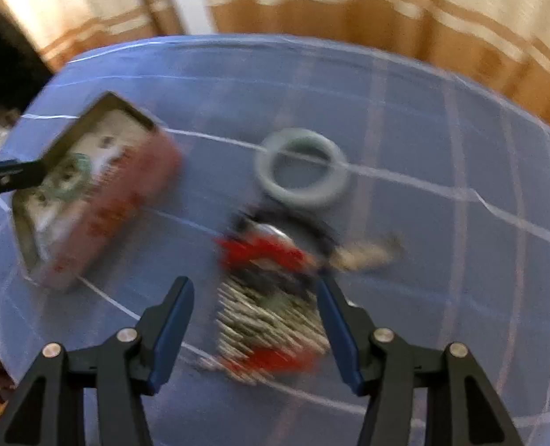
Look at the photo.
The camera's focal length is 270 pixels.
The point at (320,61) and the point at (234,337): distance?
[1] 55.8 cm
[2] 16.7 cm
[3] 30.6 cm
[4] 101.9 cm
[3] 30.6 cm

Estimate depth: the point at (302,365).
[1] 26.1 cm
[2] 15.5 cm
[2] 15.5 cm

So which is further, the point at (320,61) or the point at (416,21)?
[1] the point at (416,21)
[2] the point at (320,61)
[1] the point at (416,21)

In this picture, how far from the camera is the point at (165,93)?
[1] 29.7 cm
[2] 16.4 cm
[1] 29.7 cm

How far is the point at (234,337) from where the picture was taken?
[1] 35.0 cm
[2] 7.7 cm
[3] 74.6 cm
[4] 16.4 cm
[4] 16.4 cm

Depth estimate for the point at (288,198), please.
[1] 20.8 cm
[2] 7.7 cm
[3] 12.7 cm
[1] 20.8 cm

